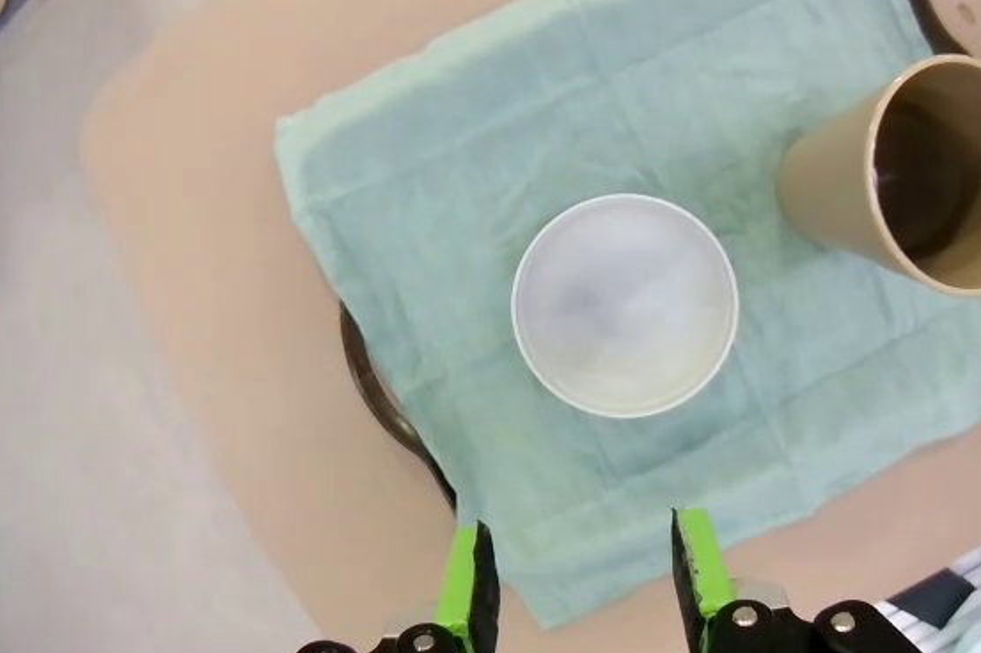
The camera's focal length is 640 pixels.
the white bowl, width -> 12.4 cm
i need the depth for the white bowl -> 35.5 cm
